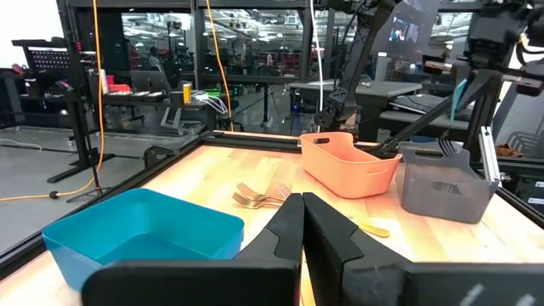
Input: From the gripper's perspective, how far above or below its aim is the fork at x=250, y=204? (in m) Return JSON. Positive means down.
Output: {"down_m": 0.19}
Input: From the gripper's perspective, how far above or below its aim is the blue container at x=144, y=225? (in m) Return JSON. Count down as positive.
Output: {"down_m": 0.17}
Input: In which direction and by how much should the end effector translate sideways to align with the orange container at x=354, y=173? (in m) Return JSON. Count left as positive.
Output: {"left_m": -0.13}
